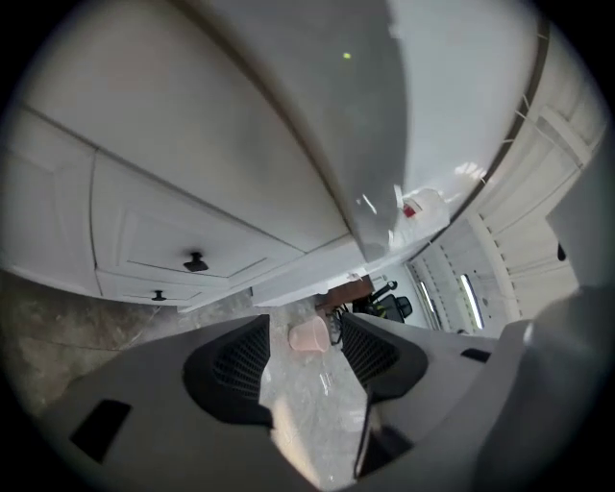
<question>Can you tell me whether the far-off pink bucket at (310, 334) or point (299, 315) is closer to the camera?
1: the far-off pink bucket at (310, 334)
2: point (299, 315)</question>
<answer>1</answer>
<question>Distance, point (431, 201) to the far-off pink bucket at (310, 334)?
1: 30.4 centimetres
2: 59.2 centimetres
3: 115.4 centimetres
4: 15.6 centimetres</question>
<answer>3</answer>
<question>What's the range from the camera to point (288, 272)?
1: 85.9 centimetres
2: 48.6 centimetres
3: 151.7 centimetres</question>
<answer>1</answer>
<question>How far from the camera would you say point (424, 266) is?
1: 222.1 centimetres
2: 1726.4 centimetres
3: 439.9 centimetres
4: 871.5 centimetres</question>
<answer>3</answer>
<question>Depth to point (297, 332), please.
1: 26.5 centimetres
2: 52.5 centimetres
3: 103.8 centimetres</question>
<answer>3</answer>
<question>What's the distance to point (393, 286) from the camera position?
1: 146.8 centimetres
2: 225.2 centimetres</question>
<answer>2</answer>
